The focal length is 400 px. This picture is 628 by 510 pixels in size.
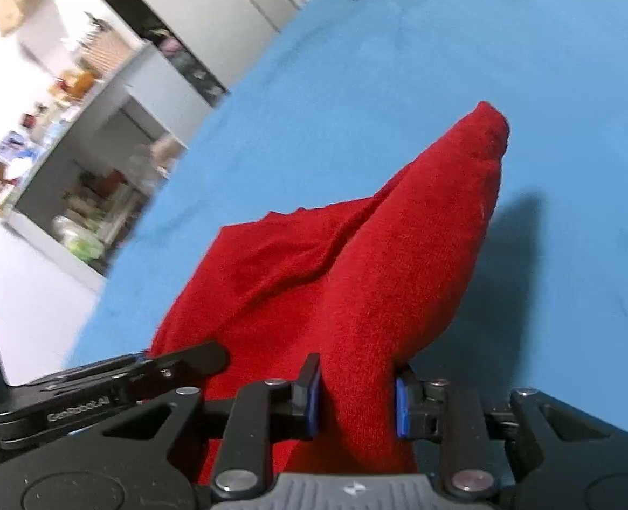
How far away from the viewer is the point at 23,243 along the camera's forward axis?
1.134m

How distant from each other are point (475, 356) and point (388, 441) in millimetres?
130

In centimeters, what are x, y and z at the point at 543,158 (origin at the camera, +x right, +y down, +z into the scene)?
(18.3, -8.2, 27.8)

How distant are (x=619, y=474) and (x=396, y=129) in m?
0.425

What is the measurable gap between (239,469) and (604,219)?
26.3cm

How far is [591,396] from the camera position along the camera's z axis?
0.158m

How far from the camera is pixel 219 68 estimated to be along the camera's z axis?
1.306 metres

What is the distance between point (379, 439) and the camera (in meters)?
0.107

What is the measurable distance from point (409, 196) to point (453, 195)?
0.017m

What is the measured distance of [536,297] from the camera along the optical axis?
0.214m

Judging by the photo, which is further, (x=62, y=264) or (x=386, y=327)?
(x=62, y=264)

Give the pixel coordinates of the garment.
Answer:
(347, 282)

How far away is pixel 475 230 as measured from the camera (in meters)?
0.142

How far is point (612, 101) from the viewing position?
0.868 ft

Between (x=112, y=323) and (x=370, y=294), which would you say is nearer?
(x=370, y=294)

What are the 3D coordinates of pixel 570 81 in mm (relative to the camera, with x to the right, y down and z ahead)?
(253, -183, 314)

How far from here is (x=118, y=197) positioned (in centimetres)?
121.7

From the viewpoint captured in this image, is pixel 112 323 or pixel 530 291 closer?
pixel 530 291
